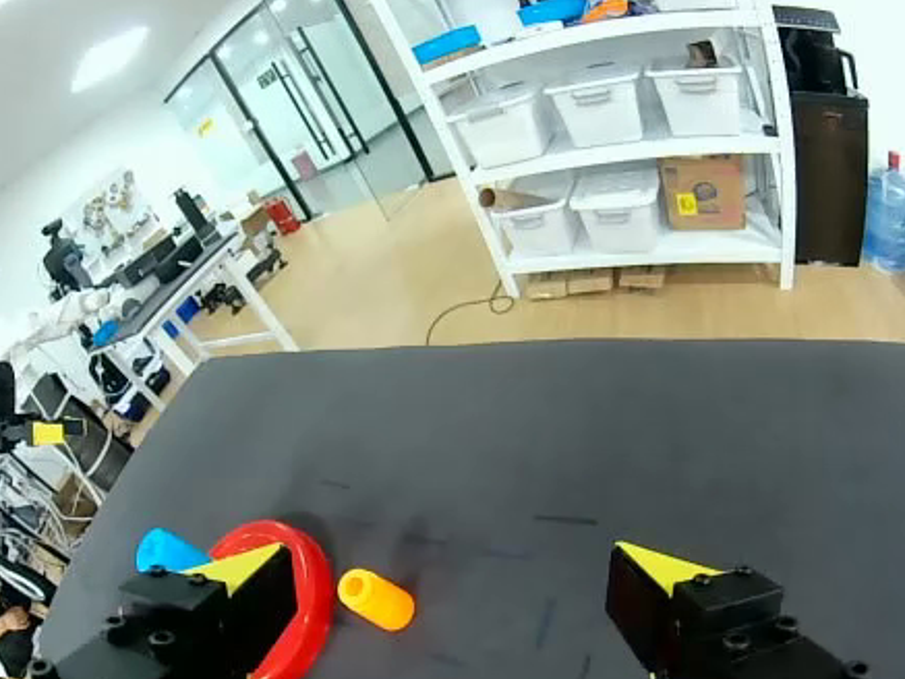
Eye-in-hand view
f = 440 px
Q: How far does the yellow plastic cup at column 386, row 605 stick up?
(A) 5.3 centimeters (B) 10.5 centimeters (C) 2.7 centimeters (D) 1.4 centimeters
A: A
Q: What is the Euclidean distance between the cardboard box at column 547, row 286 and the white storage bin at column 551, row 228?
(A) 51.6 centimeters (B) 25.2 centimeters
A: B
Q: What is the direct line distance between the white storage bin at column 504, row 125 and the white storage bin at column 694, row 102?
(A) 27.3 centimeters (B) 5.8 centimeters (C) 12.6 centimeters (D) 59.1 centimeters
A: D
